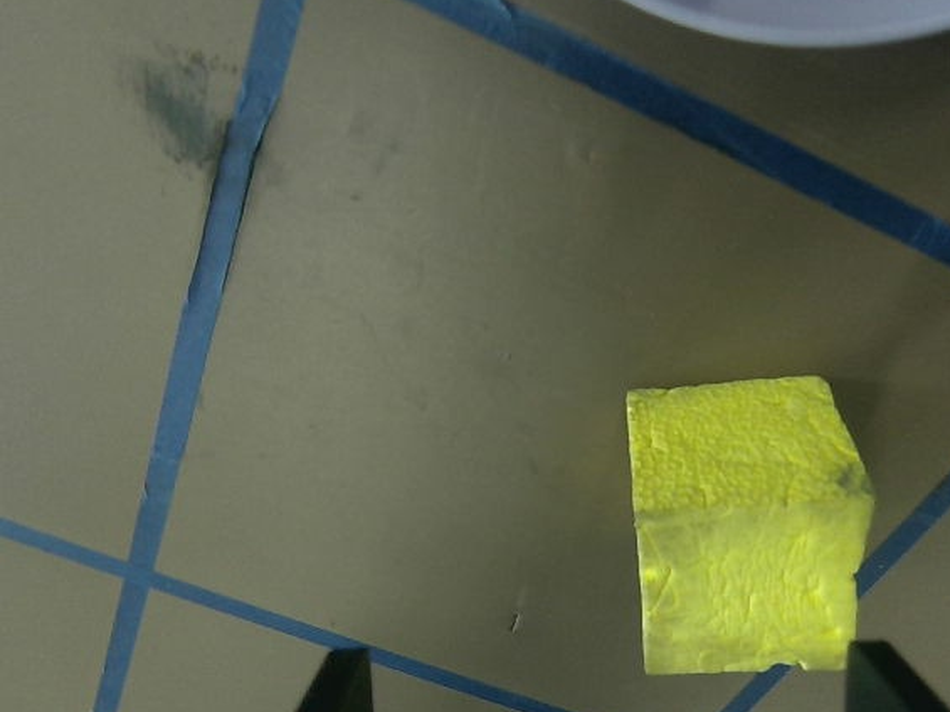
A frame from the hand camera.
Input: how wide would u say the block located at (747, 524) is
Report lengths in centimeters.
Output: Approx. 5.4 centimeters
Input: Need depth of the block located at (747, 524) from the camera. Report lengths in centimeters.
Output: Approx. 18.1 centimeters
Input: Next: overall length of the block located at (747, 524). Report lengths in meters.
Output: Approx. 0.077 meters
